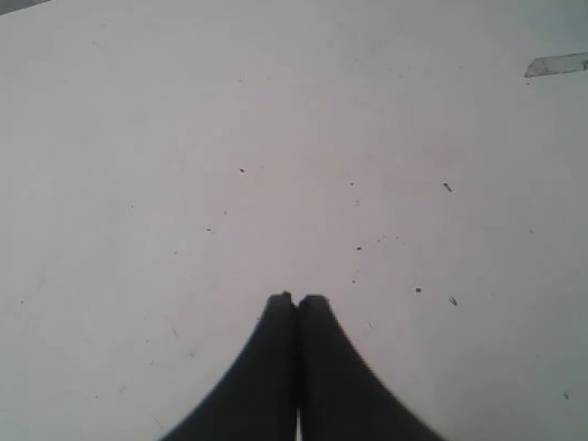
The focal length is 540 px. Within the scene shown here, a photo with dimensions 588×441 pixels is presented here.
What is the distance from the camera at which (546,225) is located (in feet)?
0.96

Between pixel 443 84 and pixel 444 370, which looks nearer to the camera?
pixel 444 370

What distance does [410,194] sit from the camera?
1.074 ft

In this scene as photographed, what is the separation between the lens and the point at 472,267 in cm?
28.4

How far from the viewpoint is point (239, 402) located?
0.08 metres

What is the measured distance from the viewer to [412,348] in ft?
0.85

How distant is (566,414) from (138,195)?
0.935ft

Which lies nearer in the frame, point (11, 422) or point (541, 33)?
point (11, 422)

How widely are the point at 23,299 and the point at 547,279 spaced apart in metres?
0.30

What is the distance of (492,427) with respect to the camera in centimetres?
22.9

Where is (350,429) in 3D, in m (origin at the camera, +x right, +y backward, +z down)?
(0.007, -0.069, 0.026)

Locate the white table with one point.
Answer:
[162,117]

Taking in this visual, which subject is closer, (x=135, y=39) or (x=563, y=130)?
(x=563, y=130)

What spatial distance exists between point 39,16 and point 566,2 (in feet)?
1.71

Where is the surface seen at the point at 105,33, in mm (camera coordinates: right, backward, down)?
(-191, -535, -189)

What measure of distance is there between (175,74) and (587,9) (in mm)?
339

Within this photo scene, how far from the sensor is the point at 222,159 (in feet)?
1.26

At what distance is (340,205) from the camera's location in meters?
0.33
